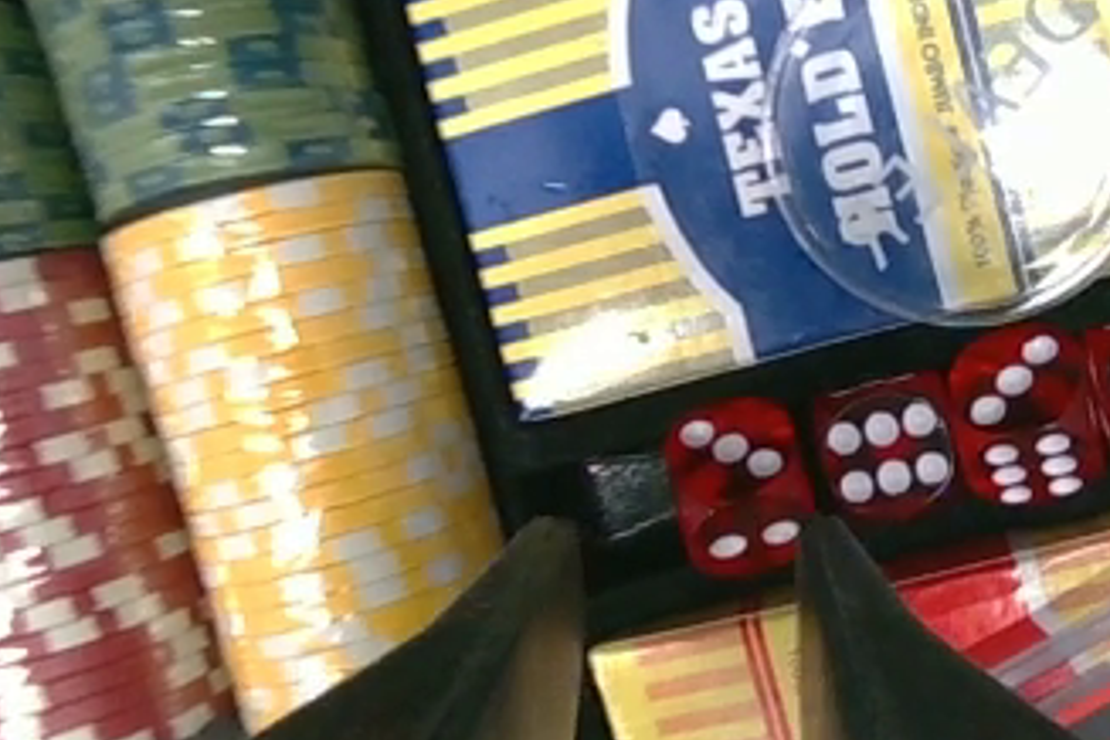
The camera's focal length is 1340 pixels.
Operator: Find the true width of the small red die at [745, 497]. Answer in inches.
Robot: Approximately 0.7 inches.
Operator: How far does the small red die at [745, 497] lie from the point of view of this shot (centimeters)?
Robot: Approximately 17.7 centimeters.
